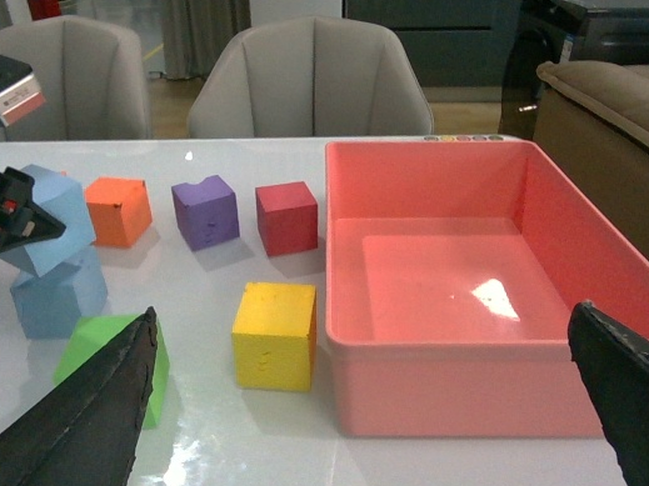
What's the straight-line gap from fingertip to the held block near x=61, y=213? A rough figure will do. -> About 0.38 meters
Tell the distance of the fingers tips to the standing block near x=56, y=294. A rough figure will do. -> About 0.40 meters
